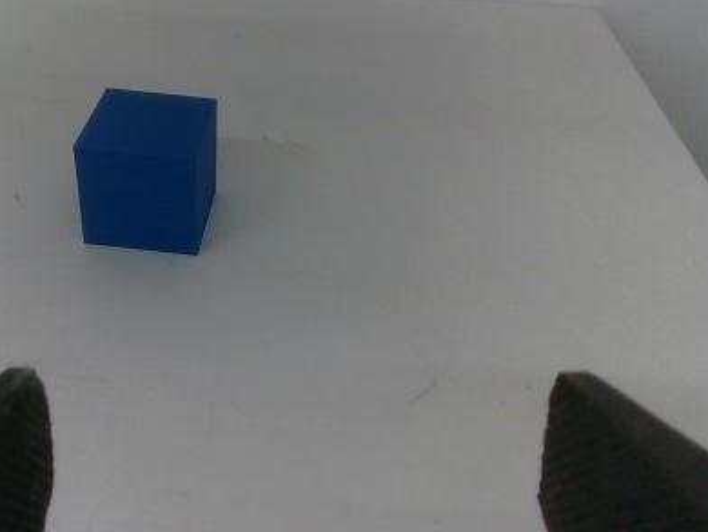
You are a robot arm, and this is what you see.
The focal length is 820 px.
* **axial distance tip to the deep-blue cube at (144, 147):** 23 centimeters
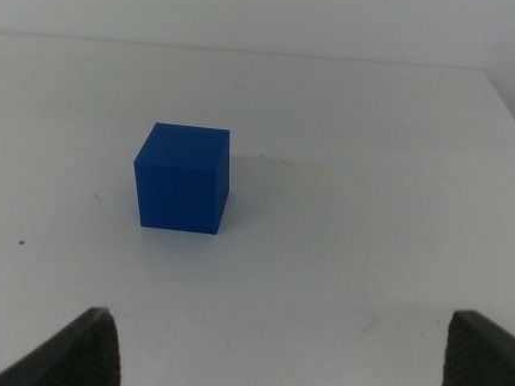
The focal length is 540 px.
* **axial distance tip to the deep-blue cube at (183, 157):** 23 centimeters
